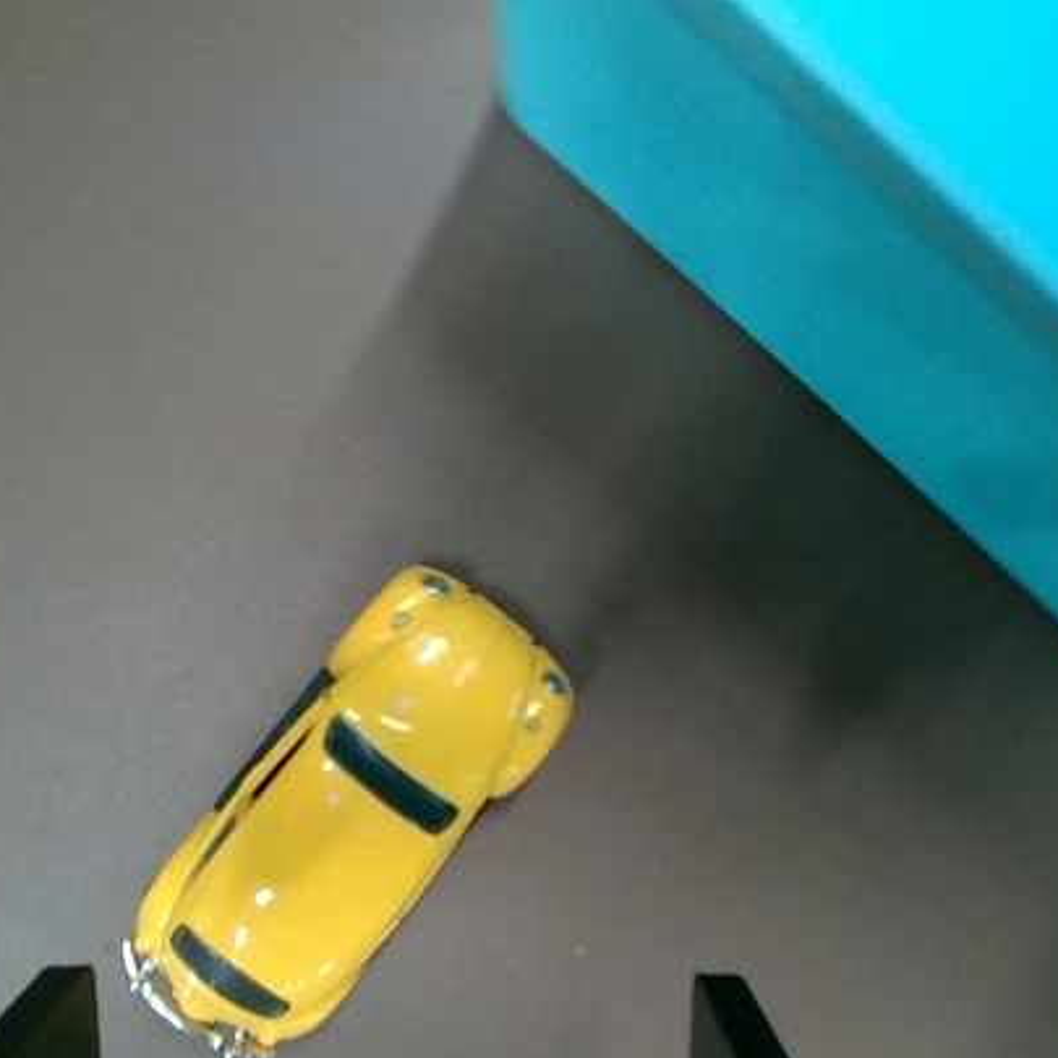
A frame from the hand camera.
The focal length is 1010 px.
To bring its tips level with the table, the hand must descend 0.061 metres.
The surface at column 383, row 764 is 0.028 metres above the table.
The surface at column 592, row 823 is 0.000 metres above the table.
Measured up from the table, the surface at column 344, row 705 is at 0.024 metres.
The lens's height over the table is 0.222 metres.
